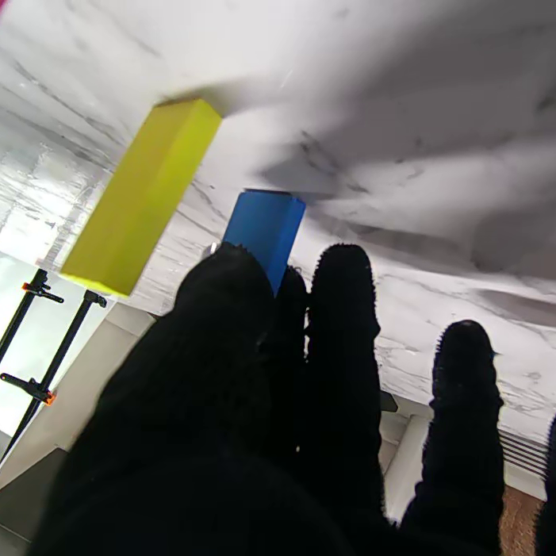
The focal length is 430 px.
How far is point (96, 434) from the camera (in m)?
0.066
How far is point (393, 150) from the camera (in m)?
0.082
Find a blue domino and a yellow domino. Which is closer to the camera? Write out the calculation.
Blue domino: at (268, 211), depth ≈ 11.5 cm
Yellow domino: at (155, 171), depth ≈ 8.5 cm
Compare the depths: 8.5 < 11.5
Closer to the camera: yellow domino
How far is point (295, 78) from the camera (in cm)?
7.3
